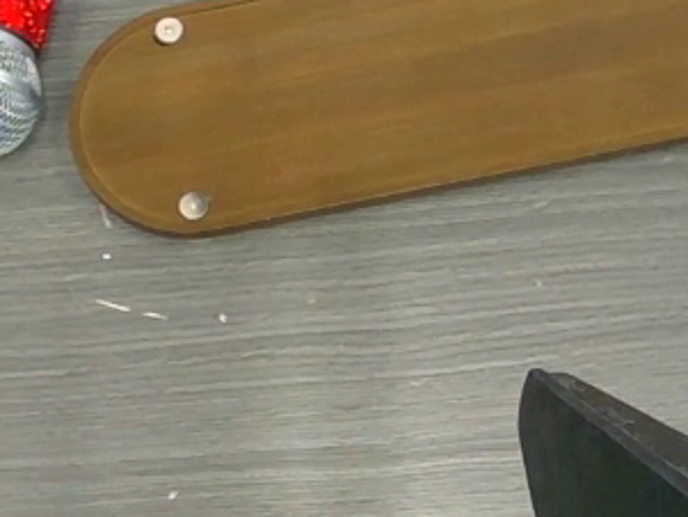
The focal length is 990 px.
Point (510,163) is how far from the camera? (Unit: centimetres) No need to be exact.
40 cm.
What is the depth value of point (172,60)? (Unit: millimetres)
405 mm.
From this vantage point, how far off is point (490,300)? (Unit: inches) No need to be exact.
16 in.
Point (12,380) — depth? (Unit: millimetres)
390 mm.
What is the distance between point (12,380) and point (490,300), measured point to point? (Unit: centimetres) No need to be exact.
20 cm.
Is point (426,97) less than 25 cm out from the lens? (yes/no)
No.
